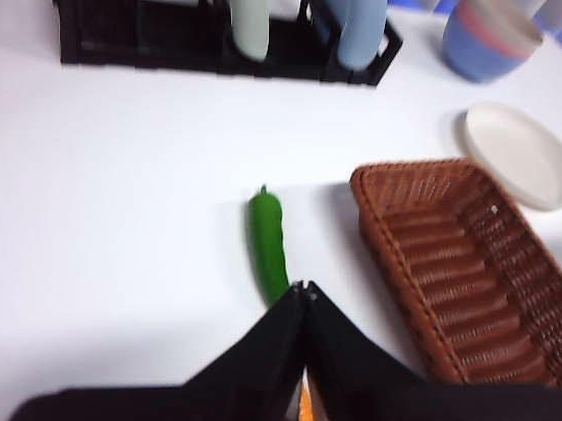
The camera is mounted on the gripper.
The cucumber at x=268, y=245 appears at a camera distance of 40cm.
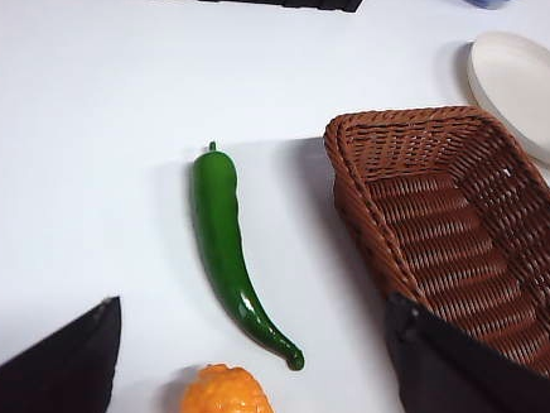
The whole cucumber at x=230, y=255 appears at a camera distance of 38cm.
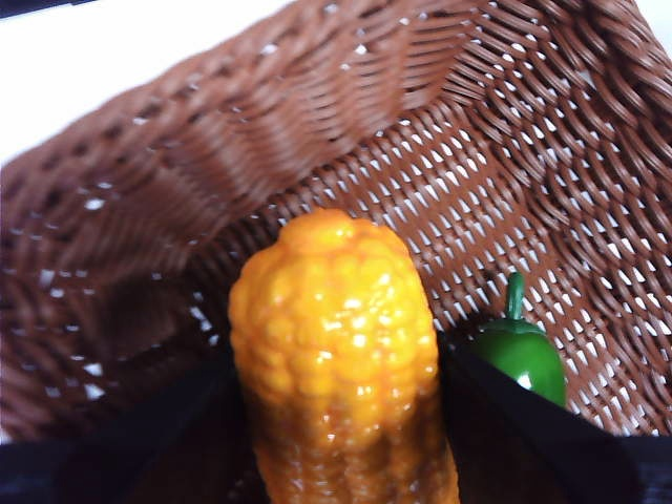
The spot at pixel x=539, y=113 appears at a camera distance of 19cm.
